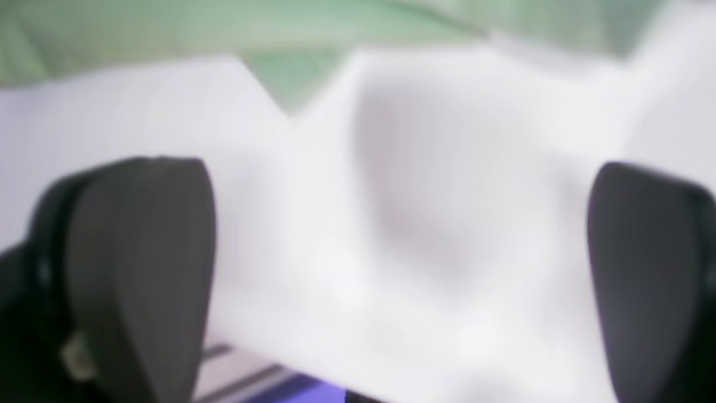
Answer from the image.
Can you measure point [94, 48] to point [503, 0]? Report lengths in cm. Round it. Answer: 15 centimeters.
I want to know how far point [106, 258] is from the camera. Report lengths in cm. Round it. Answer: 8 centimeters.
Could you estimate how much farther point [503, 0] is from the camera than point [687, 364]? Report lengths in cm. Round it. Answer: 10 centimeters.
